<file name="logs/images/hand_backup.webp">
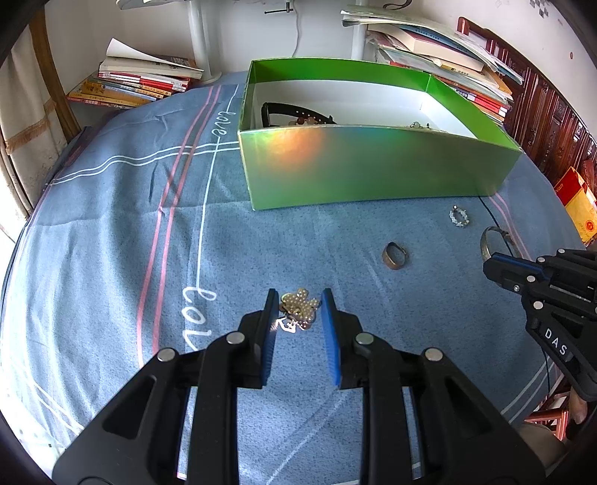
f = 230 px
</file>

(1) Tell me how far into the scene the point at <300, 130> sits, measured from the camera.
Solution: About 125mm
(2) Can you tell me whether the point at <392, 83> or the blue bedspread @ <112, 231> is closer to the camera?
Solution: The blue bedspread @ <112, 231>
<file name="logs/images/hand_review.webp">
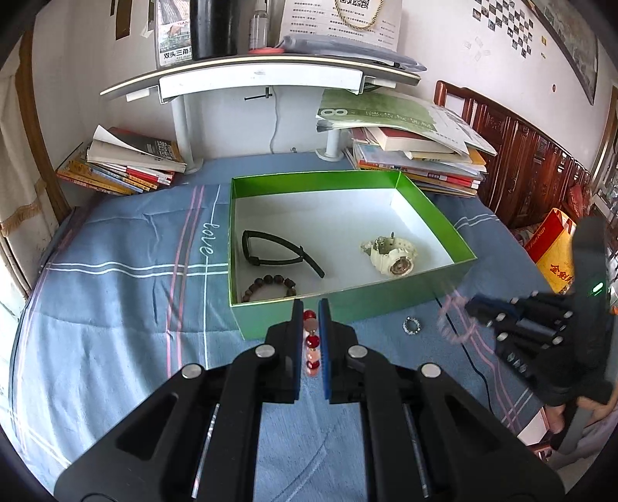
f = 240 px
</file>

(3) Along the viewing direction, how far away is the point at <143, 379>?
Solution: About 177mm
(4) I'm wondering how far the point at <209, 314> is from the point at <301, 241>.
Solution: About 160mm
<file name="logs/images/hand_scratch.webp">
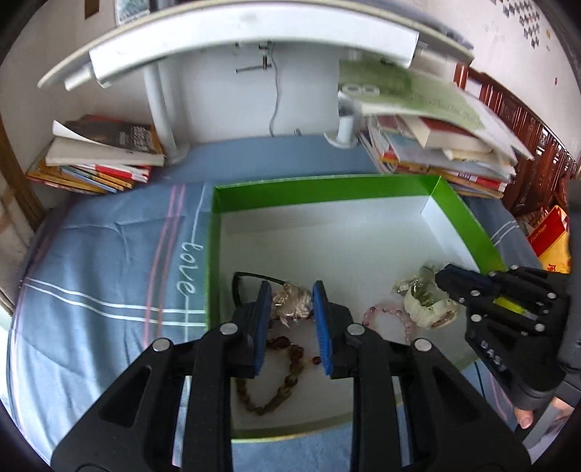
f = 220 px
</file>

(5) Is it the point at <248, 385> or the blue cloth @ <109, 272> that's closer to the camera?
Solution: The point at <248, 385>
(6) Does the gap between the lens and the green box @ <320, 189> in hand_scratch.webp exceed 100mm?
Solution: Yes
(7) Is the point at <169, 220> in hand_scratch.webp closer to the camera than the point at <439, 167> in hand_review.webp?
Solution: Yes
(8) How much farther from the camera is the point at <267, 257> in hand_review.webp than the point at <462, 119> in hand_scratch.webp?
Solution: 136mm
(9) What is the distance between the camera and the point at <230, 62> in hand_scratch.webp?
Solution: About 315mm
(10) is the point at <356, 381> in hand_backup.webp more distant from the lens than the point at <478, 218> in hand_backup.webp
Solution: No
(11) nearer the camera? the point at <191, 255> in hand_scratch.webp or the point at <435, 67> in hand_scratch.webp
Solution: The point at <191, 255> in hand_scratch.webp
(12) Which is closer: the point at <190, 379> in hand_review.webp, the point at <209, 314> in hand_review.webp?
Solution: The point at <190, 379> in hand_review.webp
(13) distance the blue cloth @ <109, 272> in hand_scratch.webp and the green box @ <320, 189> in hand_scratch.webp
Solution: About 277mm
